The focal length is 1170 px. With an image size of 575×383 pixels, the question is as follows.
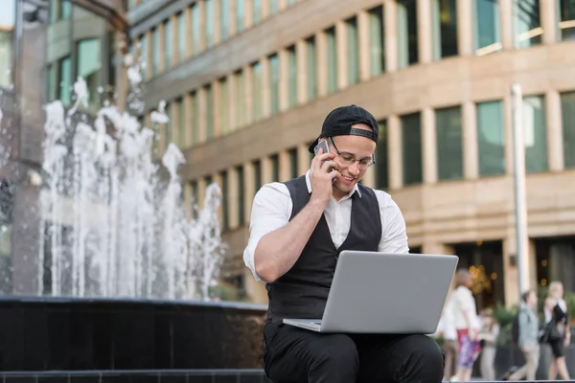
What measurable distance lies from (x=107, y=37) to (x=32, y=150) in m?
9.04

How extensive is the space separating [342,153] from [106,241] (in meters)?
26.0

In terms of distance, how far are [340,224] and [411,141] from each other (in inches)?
1212

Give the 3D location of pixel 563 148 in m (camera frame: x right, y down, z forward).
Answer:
(7.55, -1.17, 31.95)

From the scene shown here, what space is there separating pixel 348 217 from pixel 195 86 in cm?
4432

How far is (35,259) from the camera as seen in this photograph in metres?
27.3

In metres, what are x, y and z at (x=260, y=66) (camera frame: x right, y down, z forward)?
(-1.00, -4.58, 42.84)

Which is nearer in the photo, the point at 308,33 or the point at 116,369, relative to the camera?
the point at 116,369

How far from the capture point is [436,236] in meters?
33.8

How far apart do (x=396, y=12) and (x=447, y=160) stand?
505 centimetres

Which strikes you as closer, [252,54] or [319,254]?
[319,254]

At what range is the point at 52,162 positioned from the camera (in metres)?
30.4

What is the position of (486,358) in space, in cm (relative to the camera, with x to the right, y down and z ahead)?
(308, 259, 1811)

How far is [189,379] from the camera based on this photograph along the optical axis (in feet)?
30.5

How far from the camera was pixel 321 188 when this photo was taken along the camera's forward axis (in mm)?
3941

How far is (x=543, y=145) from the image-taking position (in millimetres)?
32312

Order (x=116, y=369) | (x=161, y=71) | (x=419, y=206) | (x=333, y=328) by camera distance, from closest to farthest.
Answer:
1. (x=333, y=328)
2. (x=116, y=369)
3. (x=419, y=206)
4. (x=161, y=71)

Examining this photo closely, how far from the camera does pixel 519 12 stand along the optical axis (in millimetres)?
33312

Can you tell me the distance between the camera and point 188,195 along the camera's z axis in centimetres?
4888

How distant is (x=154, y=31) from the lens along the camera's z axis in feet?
171

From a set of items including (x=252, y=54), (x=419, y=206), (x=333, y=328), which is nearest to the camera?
(x=333, y=328)

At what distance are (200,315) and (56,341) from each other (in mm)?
1336

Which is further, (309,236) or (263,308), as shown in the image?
(263,308)
